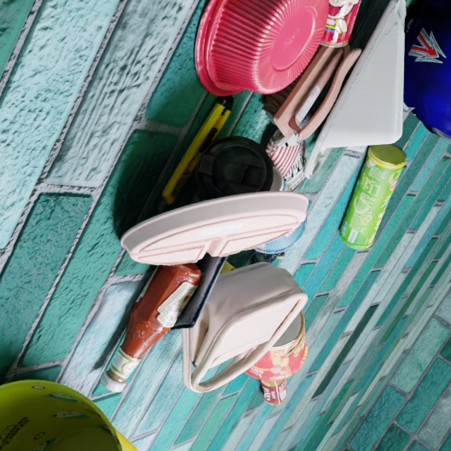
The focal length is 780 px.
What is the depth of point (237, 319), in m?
1.167
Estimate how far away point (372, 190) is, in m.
1.453
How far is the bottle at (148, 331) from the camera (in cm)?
106.1
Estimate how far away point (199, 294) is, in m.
1.065
